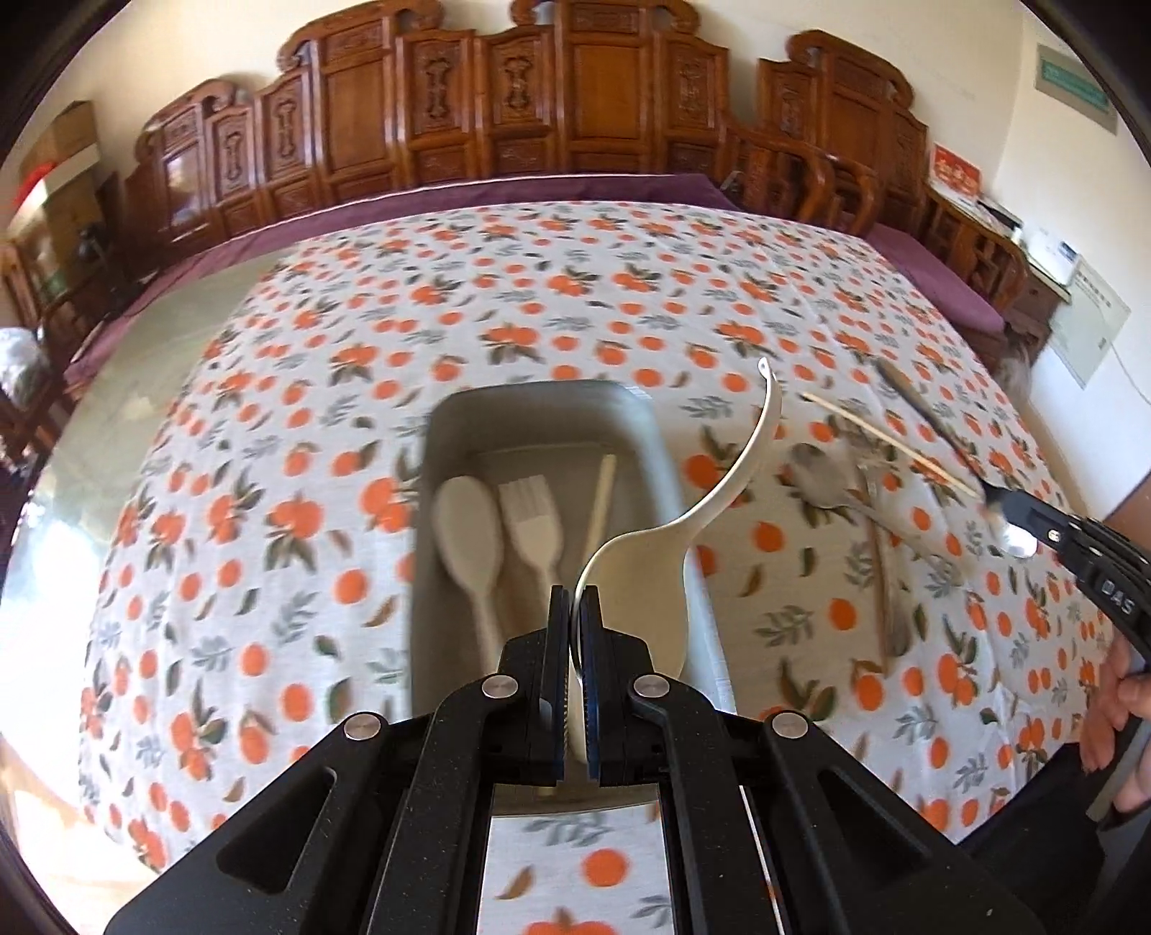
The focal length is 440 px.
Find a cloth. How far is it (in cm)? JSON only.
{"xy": [249, 618], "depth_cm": 20.9}
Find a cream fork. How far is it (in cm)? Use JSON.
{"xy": [525, 501], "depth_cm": 23.7}
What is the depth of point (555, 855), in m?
0.152
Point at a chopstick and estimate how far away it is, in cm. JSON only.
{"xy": [921, 459], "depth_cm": 28.4}
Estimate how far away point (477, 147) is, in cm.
92.7
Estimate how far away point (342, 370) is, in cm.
33.4
